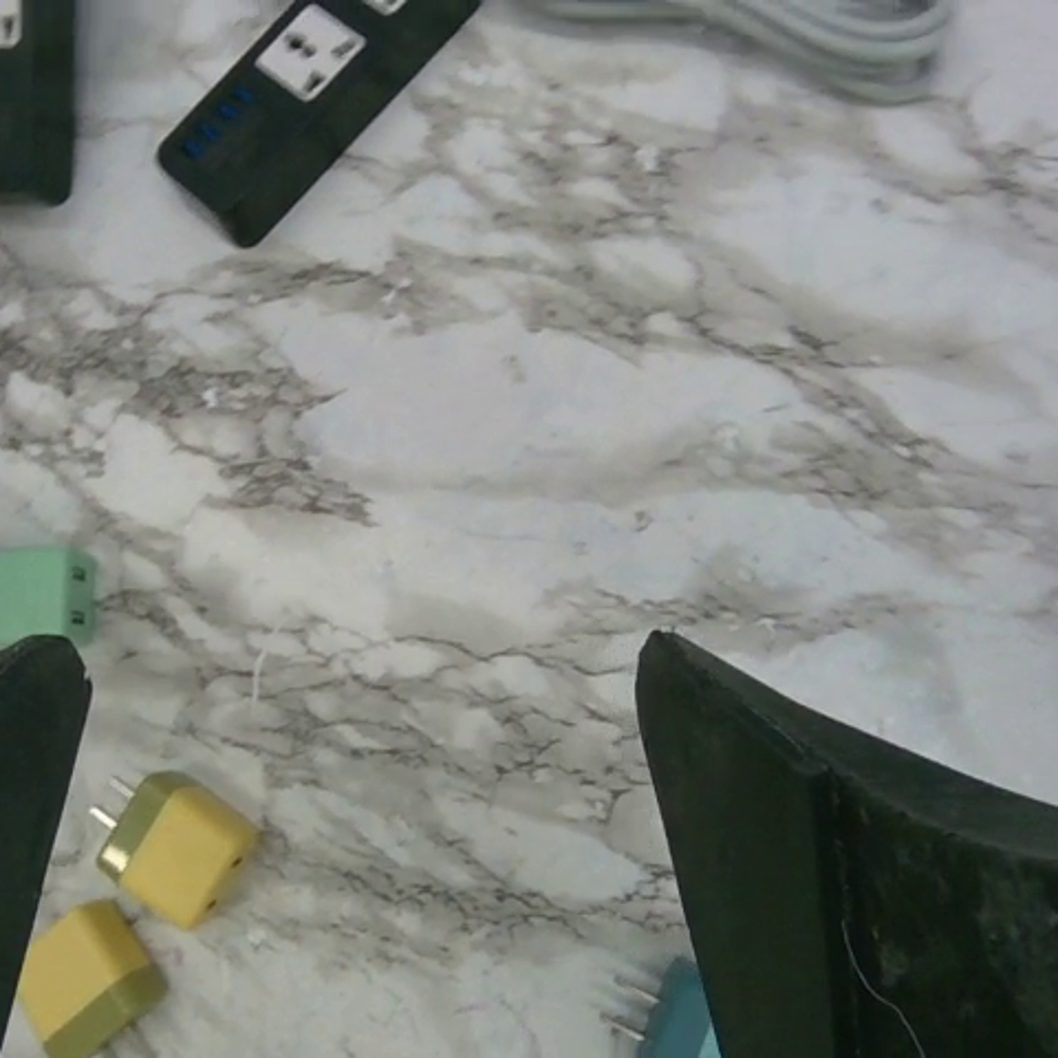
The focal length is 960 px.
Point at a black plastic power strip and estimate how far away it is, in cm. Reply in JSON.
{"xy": [9, 78], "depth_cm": 41.1}
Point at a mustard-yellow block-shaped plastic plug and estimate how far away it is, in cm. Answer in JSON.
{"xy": [179, 847], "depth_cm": 34.4}
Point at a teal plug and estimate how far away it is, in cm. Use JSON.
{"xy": [673, 1008], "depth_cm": 30.5}
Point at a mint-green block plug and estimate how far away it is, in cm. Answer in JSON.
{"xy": [29, 585], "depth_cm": 37.9}
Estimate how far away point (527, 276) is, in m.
0.39
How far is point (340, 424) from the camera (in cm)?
39.3
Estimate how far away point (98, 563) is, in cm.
40.4
